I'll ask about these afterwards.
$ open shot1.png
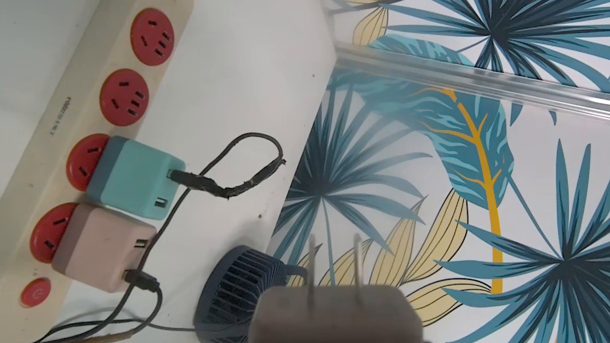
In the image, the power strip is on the left.
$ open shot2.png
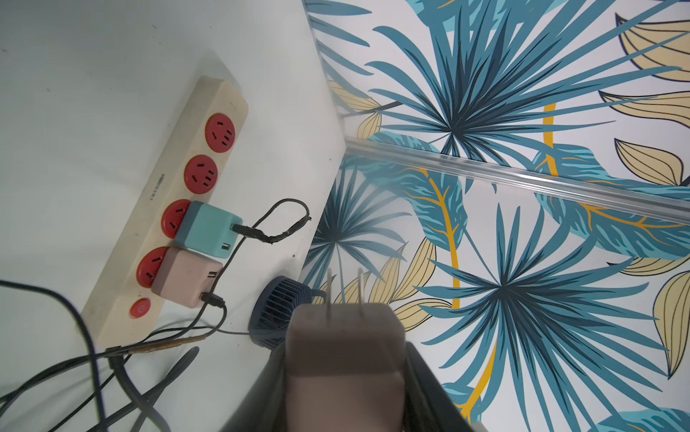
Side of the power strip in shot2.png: left.
